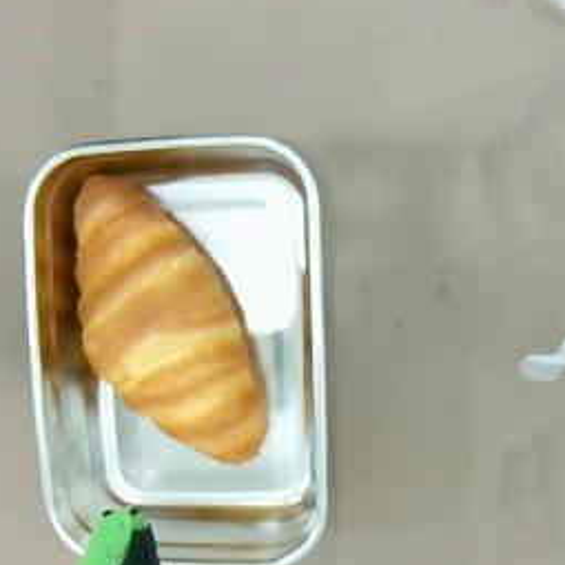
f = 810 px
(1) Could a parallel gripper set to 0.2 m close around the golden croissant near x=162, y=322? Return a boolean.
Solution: true
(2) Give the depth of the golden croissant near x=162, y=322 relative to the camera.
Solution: 33.5 cm
